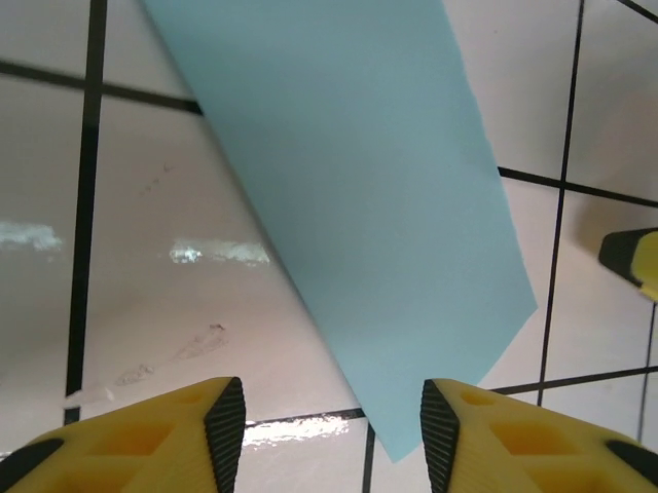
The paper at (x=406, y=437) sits 3.5 inches from the gripper's fingertips.
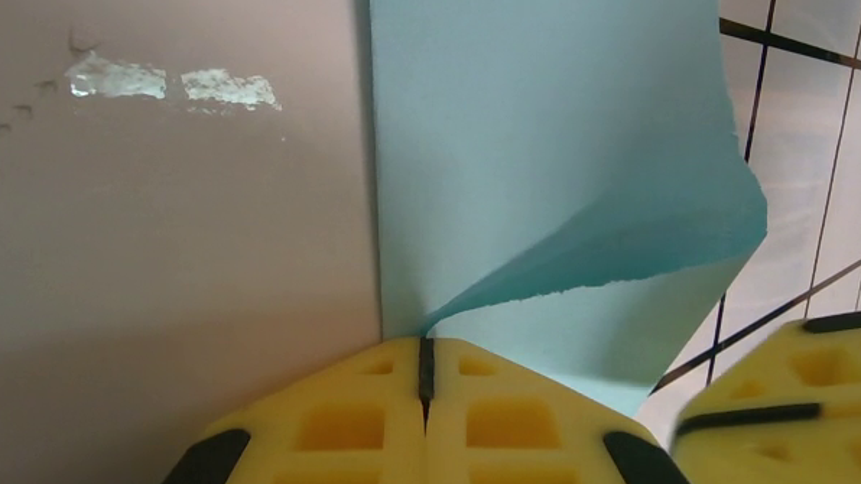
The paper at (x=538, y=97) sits 2.0 inches from the gripper's fingertips.
